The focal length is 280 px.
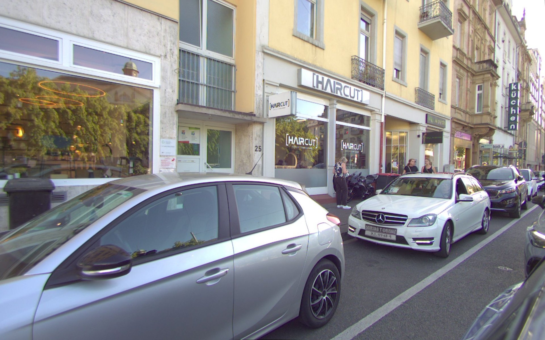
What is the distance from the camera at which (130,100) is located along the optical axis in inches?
314

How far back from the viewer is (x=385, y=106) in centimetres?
1219

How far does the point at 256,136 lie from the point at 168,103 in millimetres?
2479

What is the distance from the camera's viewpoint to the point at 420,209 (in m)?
4.85

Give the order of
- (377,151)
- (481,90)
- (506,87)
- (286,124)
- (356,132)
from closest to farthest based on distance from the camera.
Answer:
(377,151) → (356,132) → (286,124) → (481,90) → (506,87)

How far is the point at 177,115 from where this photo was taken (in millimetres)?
7178

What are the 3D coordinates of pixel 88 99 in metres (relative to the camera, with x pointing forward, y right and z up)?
(11.71, -7.47, 2.68)

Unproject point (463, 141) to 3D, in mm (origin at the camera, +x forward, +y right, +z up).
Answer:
(19480, 13423, 1704)

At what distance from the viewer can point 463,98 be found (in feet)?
64.6

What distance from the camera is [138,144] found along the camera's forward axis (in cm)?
737

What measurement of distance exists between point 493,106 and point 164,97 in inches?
996

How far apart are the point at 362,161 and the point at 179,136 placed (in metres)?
7.86

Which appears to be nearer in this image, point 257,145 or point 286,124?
point 257,145

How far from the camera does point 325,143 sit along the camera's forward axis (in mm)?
10298

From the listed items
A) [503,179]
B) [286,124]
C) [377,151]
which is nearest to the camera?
[503,179]

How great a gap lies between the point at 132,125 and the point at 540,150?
67.8 m

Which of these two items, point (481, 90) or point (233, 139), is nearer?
point (233, 139)

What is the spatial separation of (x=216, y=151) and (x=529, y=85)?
48.5 metres

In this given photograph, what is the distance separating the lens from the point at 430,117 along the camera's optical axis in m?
15.5

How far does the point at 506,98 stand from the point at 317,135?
97.3 ft

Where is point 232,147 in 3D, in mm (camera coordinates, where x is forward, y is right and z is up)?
(8175, -1070, 534)

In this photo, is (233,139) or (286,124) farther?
(286,124)

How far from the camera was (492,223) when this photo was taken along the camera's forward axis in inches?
300
